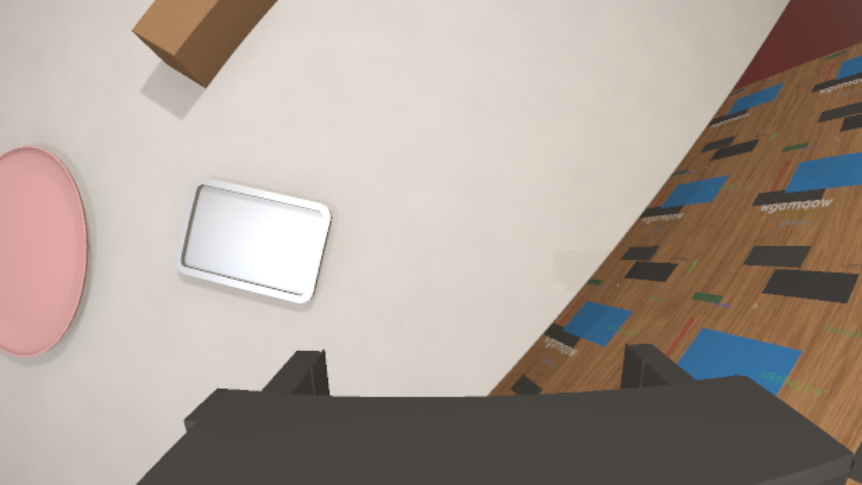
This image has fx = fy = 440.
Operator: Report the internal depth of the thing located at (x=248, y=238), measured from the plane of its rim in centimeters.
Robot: 1.0 cm
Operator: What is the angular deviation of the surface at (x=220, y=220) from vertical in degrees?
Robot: 90 degrees
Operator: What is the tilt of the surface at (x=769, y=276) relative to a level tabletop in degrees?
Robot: 90 degrees
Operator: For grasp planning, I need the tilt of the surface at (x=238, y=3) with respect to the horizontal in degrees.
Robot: 90 degrees
